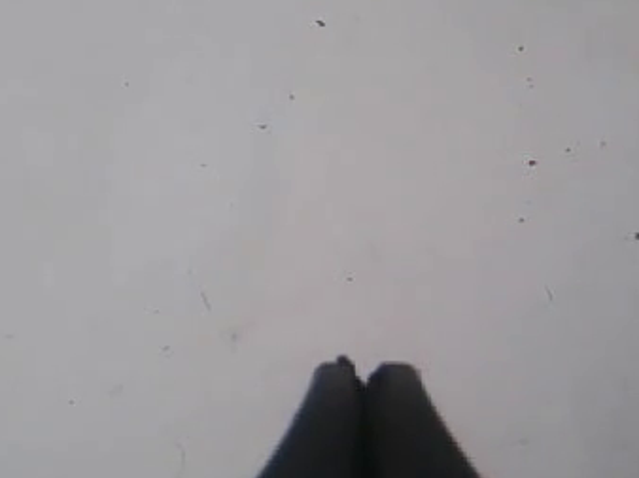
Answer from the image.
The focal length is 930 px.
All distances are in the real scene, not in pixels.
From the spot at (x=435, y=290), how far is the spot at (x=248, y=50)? Approximately 13.0 centimetres
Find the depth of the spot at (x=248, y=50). Approximately 33.2 centimetres
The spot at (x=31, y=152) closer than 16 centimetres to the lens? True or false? False
